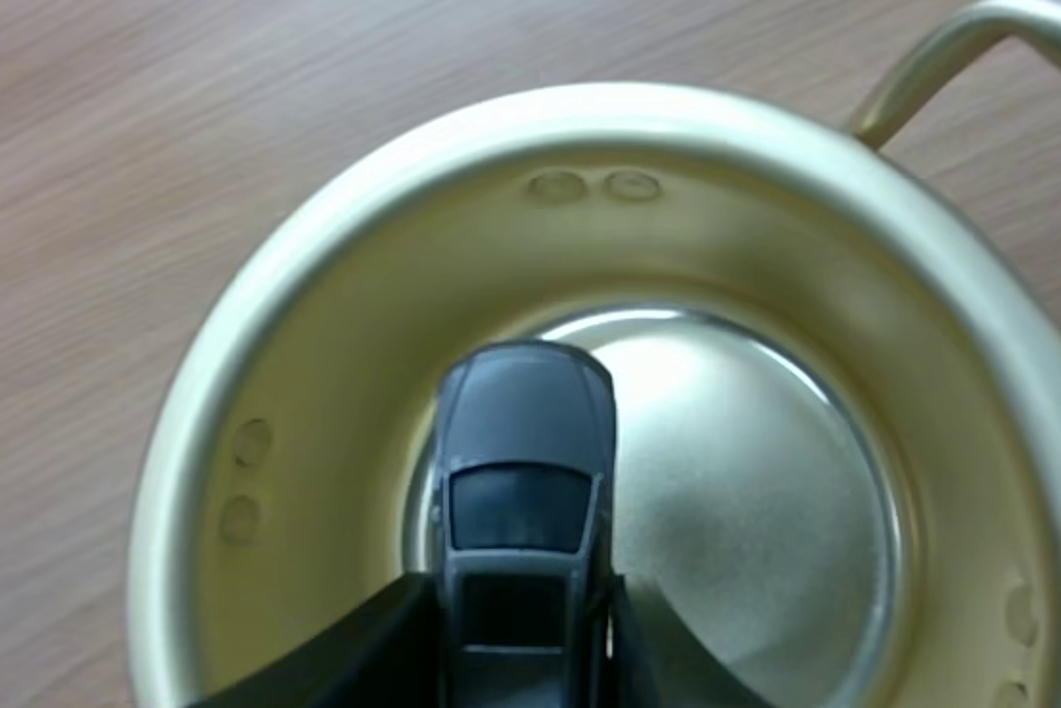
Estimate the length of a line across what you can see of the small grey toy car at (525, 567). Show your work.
Physical span ≈ 2.4 cm
Endpoints: (436, 567), (609, 567)
Apparent span = 609 − 436 = 173 px
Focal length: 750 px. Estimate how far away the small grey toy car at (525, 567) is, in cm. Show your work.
Depth = focal length × physical span / apparent span = 750 × 2.4 / 173 = 10.4 cm
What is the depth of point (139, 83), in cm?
23.2
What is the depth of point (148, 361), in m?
0.221
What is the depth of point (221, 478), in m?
0.144
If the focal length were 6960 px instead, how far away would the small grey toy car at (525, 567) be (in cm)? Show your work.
Depth = focal length × physical span / apparent span = 6960 × 2.4 / 173 = 96.6 cm
